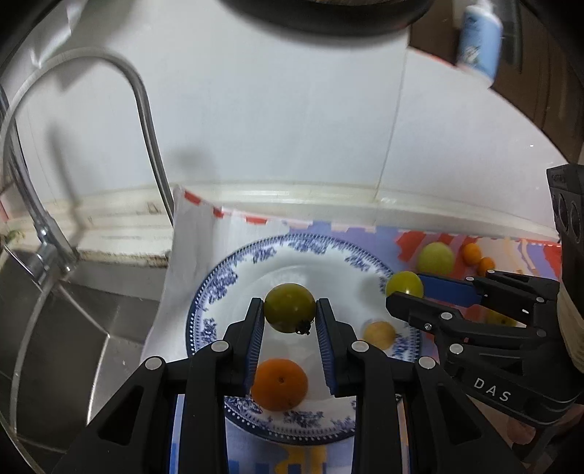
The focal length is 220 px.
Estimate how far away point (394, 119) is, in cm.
19.9
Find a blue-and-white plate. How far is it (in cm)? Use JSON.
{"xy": [337, 270], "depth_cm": 24.0}
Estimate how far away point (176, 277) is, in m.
0.18
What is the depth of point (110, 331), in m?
0.19
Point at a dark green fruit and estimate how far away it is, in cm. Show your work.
Pixel: (288, 305)
Opposite edges: (288, 333), (291, 282)
Apparent size = √((291 - 288)² + (333 - 282)²) = 51 px
Actual size ≈ 2.6 cm
Depth = focal length · actual size / apparent size = 220 · 2.6 / 51 = 11.2 cm
